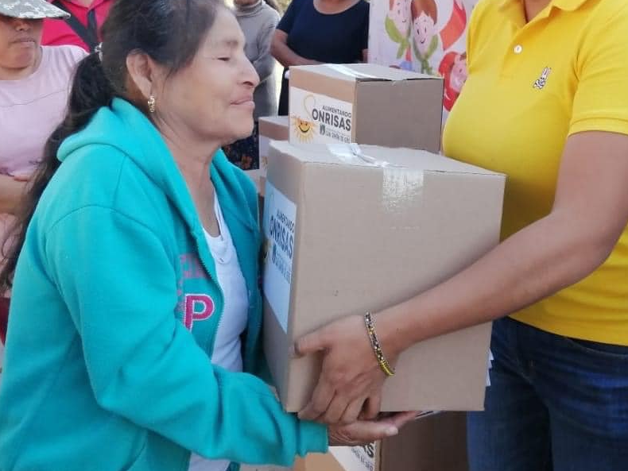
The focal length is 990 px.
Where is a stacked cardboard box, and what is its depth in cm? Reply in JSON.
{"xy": [374, 260], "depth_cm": 133.0}
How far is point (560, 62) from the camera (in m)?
1.384
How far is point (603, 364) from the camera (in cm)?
144.6
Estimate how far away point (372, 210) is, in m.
1.320
